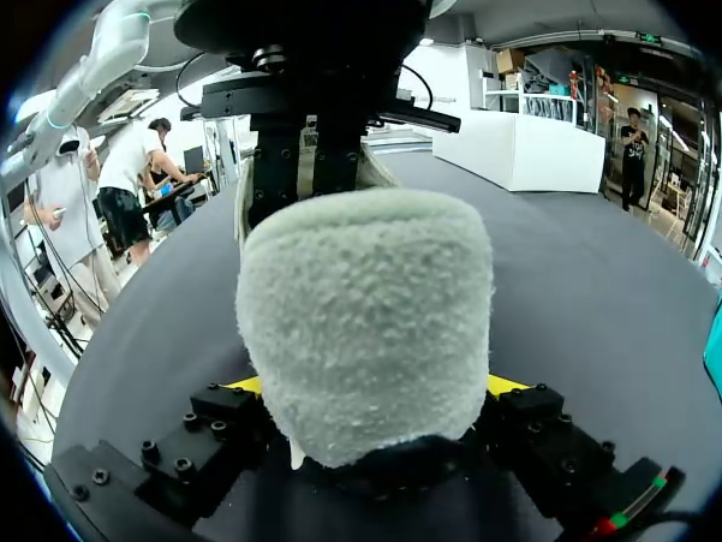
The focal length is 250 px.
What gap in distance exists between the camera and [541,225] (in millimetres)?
262

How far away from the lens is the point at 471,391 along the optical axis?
0.188ft

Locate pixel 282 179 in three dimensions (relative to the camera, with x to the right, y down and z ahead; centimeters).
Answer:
(-4.0, -4.6, 11.8)

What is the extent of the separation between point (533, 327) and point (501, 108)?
522.2cm

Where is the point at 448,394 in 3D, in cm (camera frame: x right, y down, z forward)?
(2.1, 3.0, 5.4)

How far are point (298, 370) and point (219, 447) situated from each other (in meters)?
0.036

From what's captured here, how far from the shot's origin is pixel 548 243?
22.6 cm

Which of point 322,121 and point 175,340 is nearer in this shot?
point 322,121

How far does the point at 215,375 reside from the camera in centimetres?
14.2

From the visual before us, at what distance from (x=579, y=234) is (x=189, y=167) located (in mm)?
2393

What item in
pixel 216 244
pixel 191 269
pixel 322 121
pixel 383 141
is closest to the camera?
pixel 322 121

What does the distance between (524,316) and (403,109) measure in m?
0.155

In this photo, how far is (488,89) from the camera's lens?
11.123 feet

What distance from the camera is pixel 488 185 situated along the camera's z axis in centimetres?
40.1

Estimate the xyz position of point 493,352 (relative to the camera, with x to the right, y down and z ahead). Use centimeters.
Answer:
(8.0, 5.0, 13.4)

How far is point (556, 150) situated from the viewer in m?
0.322

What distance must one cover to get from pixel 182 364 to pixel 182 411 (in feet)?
0.144

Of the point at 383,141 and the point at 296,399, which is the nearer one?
the point at 296,399

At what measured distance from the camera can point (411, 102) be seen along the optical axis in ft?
0.334

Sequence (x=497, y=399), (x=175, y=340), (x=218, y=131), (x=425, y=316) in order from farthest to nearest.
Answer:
(x=218, y=131) → (x=175, y=340) → (x=497, y=399) → (x=425, y=316)

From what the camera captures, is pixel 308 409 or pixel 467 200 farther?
pixel 467 200

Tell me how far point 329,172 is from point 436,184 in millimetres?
353

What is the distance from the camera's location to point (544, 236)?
240 millimetres
